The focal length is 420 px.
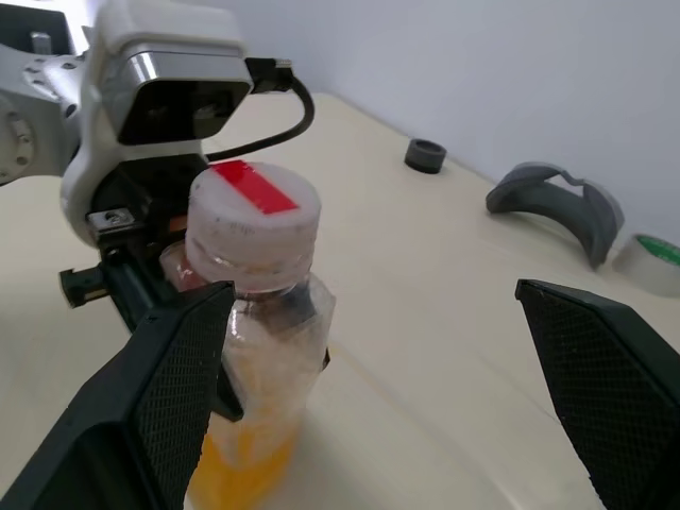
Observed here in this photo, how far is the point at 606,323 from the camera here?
0.236 ft

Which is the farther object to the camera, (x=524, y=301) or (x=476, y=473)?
(x=476, y=473)

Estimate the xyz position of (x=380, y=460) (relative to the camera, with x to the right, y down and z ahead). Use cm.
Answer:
(3.4, 13.4, 26.7)

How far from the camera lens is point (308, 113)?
0.225m

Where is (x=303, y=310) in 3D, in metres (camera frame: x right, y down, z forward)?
(-0.008, 0.018, 0.134)

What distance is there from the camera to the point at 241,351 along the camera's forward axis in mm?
126

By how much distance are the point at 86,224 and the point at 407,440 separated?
239 mm

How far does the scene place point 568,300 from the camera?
3.24 inches

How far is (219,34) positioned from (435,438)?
0.278 meters

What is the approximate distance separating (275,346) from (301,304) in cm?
1.5

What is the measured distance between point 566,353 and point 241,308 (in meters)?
0.086

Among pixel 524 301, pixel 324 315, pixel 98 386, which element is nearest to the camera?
pixel 98 386

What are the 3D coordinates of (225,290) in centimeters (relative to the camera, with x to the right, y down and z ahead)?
(-2.3, 0.9, 9.6)

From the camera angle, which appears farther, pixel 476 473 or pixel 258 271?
pixel 476 473

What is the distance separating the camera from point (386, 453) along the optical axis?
27.3 centimetres

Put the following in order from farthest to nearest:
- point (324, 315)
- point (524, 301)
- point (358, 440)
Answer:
point (358, 440) > point (324, 315) > point (524, 301)

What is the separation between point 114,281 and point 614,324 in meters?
0.144

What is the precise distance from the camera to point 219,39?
0.456ft

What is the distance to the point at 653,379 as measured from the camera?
0.061 meters

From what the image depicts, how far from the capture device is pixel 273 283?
12.4 cm

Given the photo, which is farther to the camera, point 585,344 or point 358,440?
point 358,440

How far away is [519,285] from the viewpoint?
0.102m

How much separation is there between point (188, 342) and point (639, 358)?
7.4 centimetres
